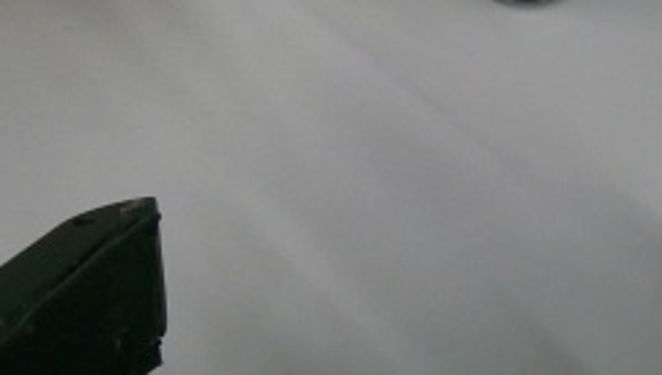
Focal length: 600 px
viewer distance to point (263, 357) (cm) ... 12.6
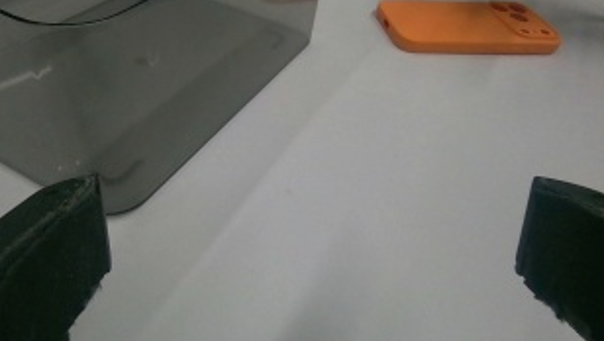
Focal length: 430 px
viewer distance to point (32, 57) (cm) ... 13.3
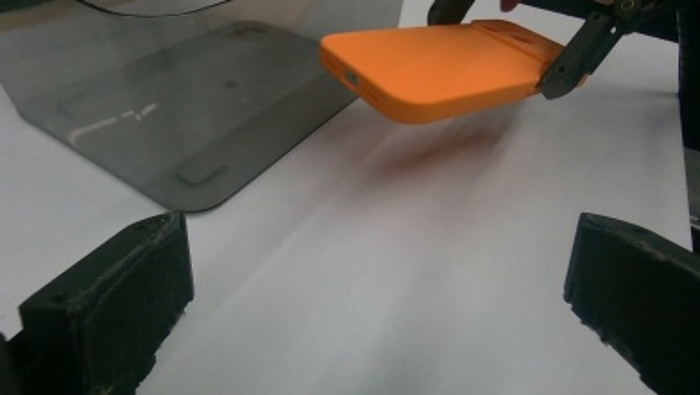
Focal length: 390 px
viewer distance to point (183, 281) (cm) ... 8.4
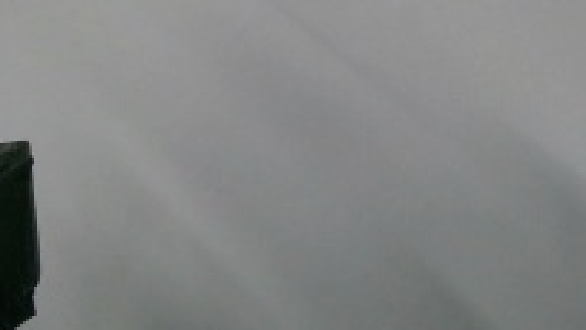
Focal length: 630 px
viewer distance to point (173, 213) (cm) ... 13.2
